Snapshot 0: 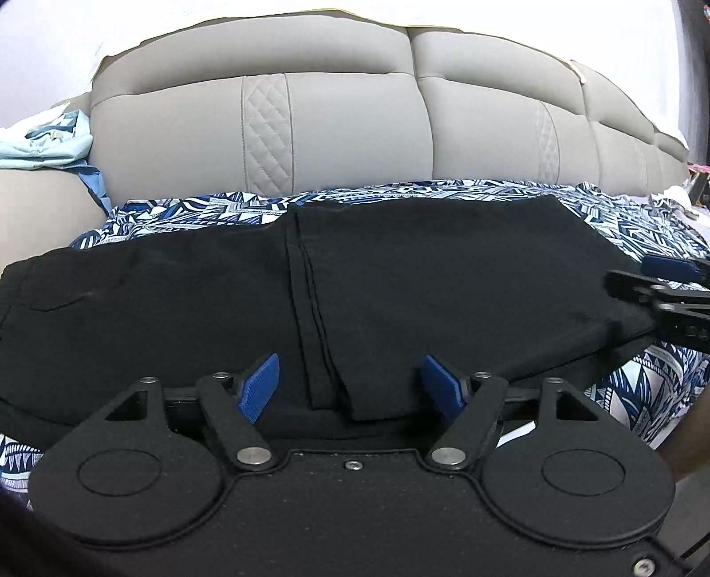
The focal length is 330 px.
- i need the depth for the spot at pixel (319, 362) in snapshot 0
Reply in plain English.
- By my estimate, the spot at pixel (319, 362) in snapshot 0 is 15.1 cm from the camera.
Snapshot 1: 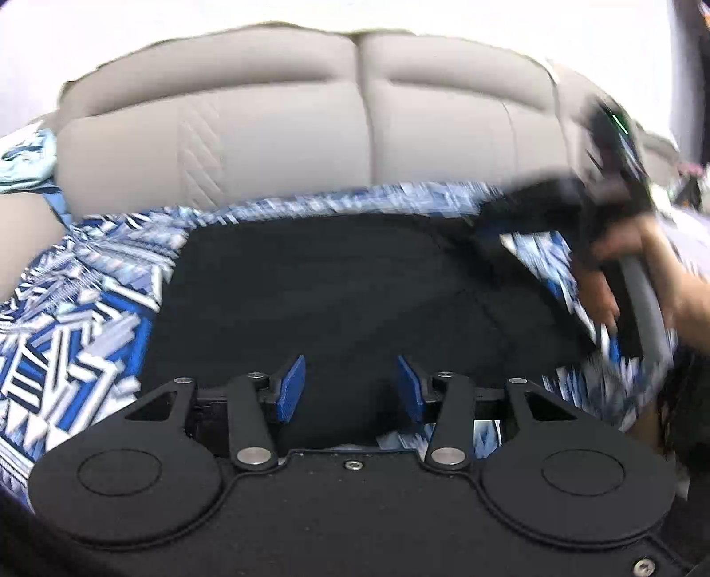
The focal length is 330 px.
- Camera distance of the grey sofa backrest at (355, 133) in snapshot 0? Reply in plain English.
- Relative to the camera, the grey sofa backrest at (355, 133) in snapshot 0 sits at a depth of 55.2 cm.
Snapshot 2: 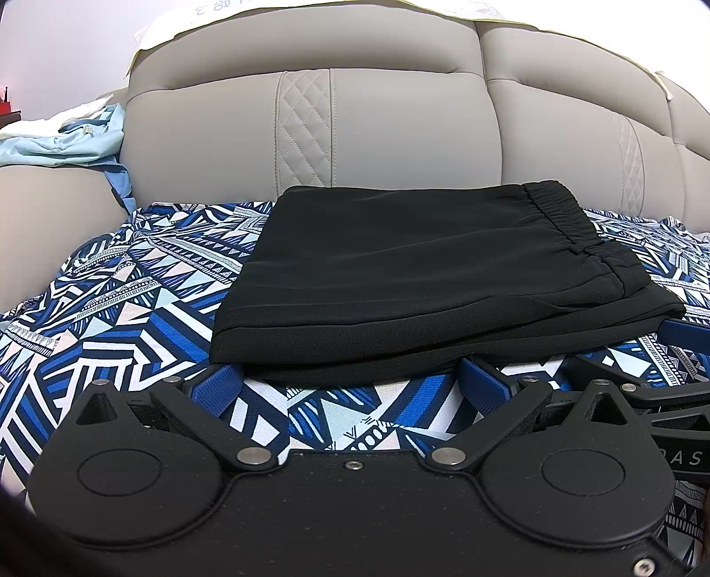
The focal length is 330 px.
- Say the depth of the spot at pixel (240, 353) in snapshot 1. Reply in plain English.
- In camera coordinates, the spot at pixel (240, 353) in snapshot 1 has a depth of 20.1 cm.
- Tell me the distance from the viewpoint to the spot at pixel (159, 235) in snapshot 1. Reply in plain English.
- The distance between the lens and the spot at pixel (159, 235) in snapshot 1 is 38.5 cm.
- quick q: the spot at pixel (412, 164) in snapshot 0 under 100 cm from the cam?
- yes
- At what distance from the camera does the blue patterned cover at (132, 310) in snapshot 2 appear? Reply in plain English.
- Looking through the camera, the blue patterned cover at (132, 310) in snapshot 2 is about 19.2 cm away.
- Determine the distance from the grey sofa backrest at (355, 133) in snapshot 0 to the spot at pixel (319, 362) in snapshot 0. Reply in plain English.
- As the crow flies, the grey sofa backrest at (355, 133) in snapshot 0 to the spot at pixel (319, 362) in snapshot 0 is 50.1 cm.
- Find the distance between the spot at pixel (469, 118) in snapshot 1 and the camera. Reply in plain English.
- The photo places the spot at pixel (469, 118) in snapshot 1 at a depth of 67.1 cm.
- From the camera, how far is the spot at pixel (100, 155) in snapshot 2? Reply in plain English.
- Measured from the camera, the spot at pixel (100, 155) in snapshot 2 is 39.4 cm away.
